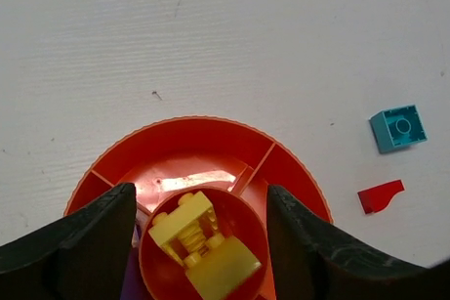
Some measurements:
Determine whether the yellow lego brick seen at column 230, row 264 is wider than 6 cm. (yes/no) no
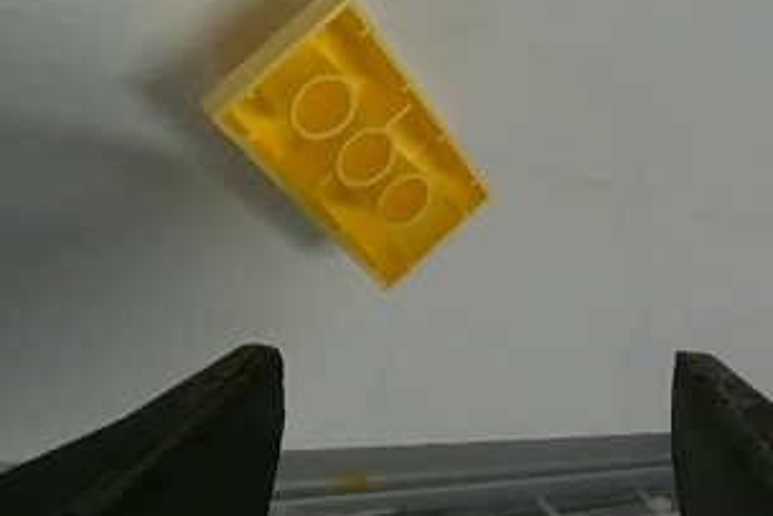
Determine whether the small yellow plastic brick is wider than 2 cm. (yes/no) yes
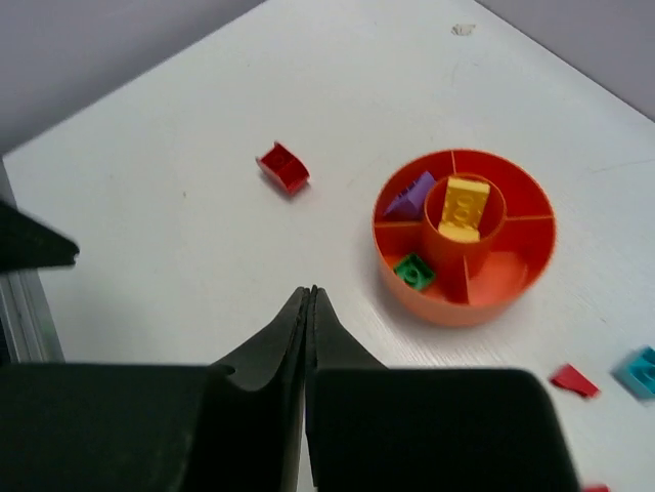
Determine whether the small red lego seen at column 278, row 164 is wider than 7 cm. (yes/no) no
